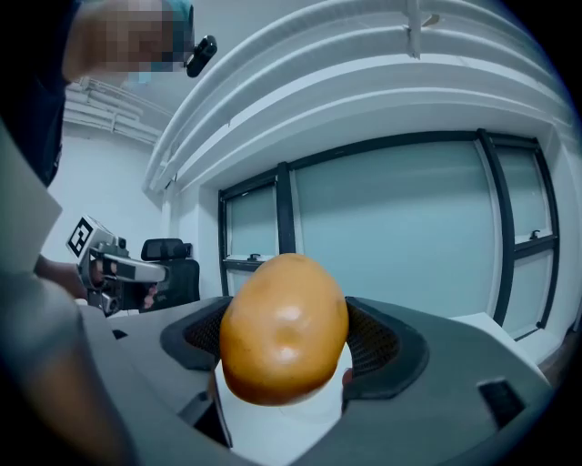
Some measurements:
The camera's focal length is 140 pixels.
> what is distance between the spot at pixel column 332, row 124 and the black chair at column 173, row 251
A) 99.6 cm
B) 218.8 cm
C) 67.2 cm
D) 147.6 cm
D)
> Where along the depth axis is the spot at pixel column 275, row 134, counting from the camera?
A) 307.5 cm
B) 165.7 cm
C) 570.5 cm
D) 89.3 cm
D)
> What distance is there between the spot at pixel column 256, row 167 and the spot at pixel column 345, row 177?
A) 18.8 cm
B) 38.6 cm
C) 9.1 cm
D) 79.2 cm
D)
